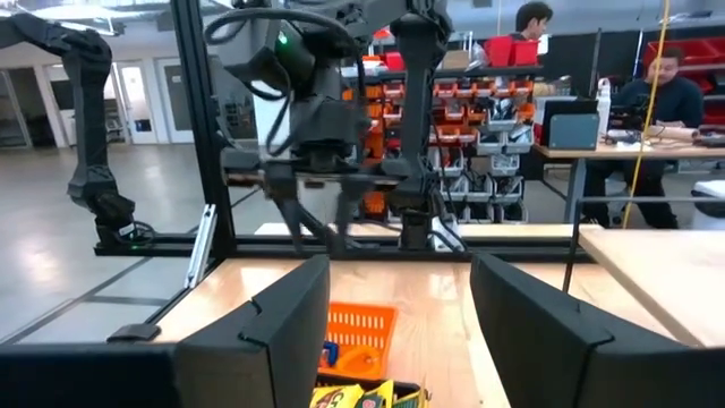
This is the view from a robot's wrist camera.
Relative to the gripper, how far over to the left or right is the orange tray at (360, 323)?
Left by 1.6 centimetres
How far in front of the end effector tip, along its axis, is the orange tray at (360, 323)?
25.5 centimetres
